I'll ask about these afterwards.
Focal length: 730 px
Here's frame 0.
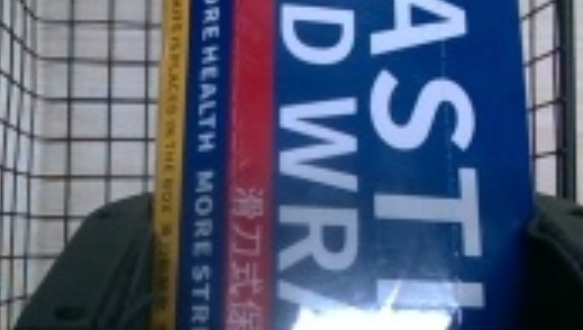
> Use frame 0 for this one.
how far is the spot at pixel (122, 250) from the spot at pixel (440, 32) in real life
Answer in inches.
Best guess: 2.0 inches.
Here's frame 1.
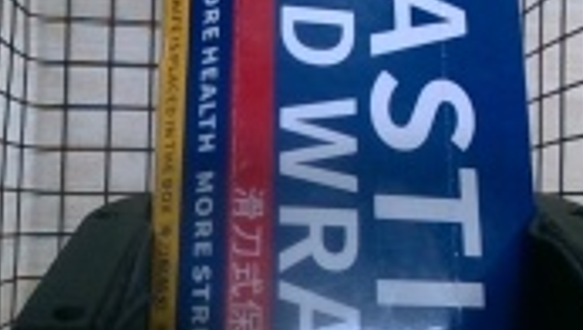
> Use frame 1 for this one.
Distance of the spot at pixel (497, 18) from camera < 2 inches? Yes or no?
No
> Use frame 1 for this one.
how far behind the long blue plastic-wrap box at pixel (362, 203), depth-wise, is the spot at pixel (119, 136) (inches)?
That's about 5.3 inches.
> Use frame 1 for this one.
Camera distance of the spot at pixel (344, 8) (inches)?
It's about 3.9 inches away.
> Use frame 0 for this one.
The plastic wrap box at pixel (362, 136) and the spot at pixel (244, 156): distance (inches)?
It's about 0.6 inches.
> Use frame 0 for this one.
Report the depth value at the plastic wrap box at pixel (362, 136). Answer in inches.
The camera is 3.6 inches from the plastic wrap box at pixel (362, 136).
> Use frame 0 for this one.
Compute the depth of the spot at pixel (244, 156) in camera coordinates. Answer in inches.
Depth: 3.5 inches.
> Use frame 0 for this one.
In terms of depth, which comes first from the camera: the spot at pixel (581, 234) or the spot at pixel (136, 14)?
The spot at pixel (581, 234).
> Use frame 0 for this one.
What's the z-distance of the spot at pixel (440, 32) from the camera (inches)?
The camera is 3.9 inches from the spot at pixel (440, 32).
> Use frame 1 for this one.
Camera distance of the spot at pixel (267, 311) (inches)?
I'd say 3.3 inches.
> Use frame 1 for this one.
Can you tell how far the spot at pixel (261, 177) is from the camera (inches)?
About 3.5 inches from the camera.
